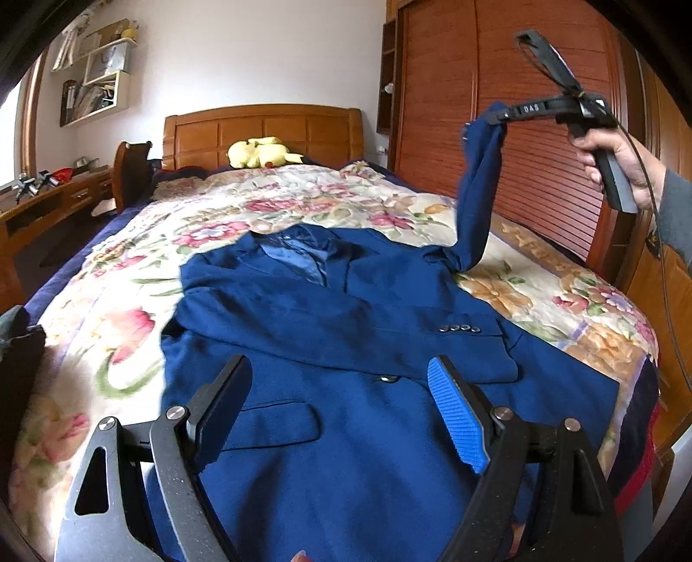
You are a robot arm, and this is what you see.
Need the closer of the spot at pixel (439, 174) and the spot at pixel (239, 362) to the camera.
spot at pixel (239, 362)
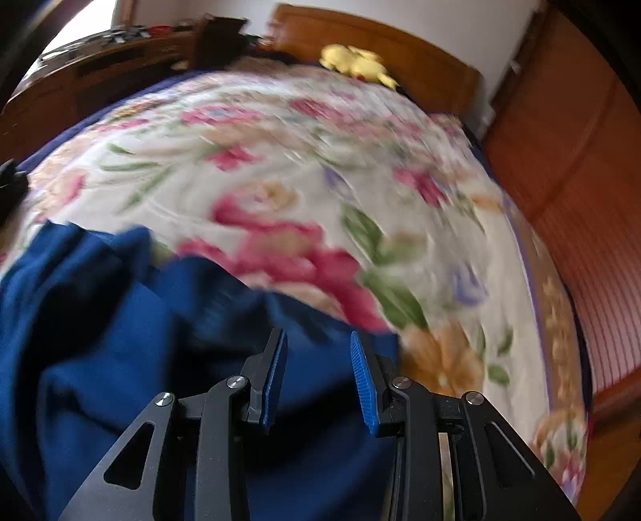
Need the closer of the spot at pixel (414, 161) and the spot at pixel (507, 380) to the camera.
spot at pixel (507, 380)
